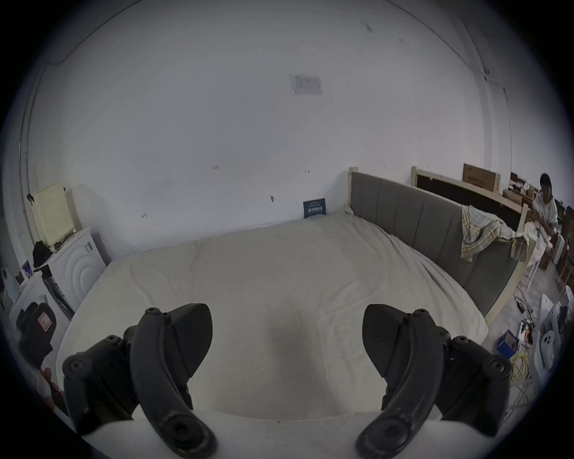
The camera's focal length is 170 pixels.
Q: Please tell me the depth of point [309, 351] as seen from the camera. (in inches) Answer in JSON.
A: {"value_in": 15.5}
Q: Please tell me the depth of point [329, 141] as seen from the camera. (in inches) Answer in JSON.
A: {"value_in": 43.0}
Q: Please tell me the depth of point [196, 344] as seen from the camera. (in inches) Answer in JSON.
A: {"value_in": 2.9}
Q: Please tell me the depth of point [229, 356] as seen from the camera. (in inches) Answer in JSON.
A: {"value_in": 15.1}
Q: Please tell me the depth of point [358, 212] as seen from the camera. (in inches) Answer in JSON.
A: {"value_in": 44.2}
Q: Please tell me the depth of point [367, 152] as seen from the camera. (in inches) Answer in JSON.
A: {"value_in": 46.8}
